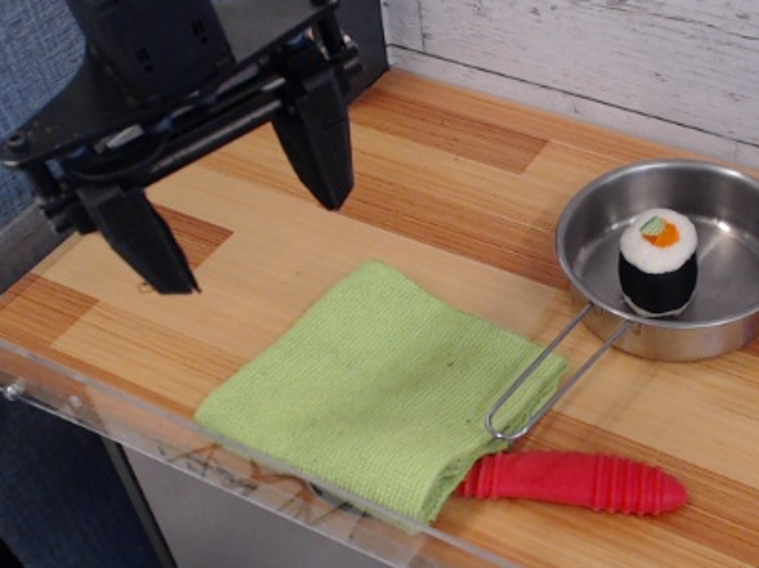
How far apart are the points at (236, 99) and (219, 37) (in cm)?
3.0
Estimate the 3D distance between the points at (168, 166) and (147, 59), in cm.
3.9
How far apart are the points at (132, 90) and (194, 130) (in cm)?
2.5
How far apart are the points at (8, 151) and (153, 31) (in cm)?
5.1
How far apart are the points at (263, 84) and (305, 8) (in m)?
0.026
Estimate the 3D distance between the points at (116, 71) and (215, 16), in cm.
3.3
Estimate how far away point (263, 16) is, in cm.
32.8
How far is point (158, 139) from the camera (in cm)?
32.7
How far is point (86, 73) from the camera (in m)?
0.321
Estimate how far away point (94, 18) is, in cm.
29.0
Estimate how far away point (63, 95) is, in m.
0.316
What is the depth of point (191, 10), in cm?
29.7
